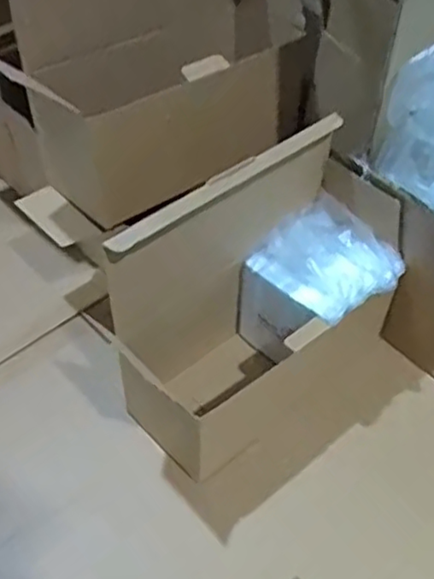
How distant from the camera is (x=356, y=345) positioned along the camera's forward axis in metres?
0.563

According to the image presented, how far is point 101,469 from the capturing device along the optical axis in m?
0.501

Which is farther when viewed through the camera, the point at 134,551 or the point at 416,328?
the point at 416,328

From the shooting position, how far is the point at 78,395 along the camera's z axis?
0.540 meters

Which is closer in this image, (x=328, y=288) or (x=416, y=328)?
(x=328, y=288)

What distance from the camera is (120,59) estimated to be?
1.898 feet

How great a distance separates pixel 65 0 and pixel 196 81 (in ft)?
0.385

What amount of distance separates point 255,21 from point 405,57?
0.684 ft

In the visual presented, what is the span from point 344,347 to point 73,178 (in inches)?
10.53

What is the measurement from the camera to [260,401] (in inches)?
20.77

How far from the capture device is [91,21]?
54.4 centimetres

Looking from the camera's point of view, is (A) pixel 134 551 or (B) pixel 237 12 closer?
(A) pixel 134 551

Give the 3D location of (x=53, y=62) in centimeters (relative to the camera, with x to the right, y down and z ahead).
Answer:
(-13.2, -18.2, 54.1)

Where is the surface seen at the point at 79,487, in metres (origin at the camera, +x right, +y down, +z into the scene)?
(-0.107, 0.153, 0.491)

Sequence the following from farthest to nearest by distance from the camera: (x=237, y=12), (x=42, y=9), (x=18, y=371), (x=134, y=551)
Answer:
(x=237, y=12) > (x=18, y=371) > (x=42, y=9) > (x=134, y=551)

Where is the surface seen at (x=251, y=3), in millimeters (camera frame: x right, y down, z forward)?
(31, -257, 614)

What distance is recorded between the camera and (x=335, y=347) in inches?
22.02

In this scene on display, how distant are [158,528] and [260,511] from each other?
7.7 centimetres

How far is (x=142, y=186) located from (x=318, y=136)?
16.2cm

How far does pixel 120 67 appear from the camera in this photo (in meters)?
0.583

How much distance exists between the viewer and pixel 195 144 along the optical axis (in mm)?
564

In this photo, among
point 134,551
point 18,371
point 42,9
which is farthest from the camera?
point 18,371

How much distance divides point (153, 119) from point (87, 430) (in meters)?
0.252
